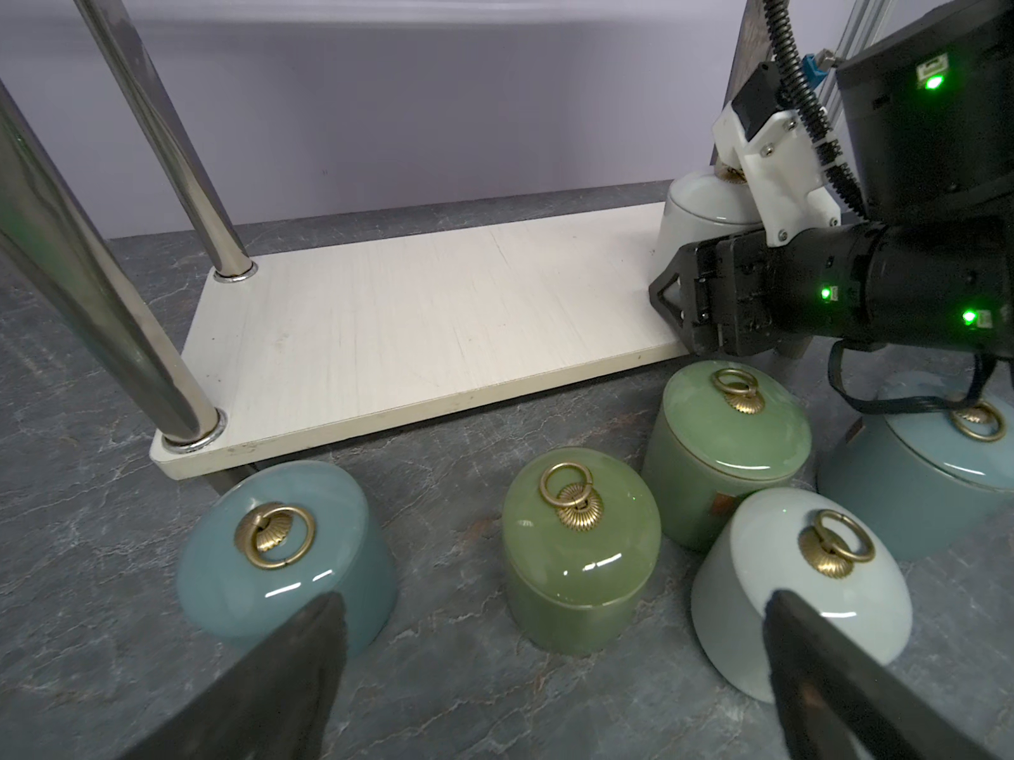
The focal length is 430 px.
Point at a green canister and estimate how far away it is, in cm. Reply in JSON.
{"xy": [579, 513], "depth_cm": 18.8}
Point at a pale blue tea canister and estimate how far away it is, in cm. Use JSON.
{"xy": [288, 539], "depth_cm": 17.8}
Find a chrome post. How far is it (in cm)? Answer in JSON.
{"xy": [55, 239], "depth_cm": 16.5}
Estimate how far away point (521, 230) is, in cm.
41.2
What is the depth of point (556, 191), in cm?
65.5
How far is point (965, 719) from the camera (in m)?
0.219
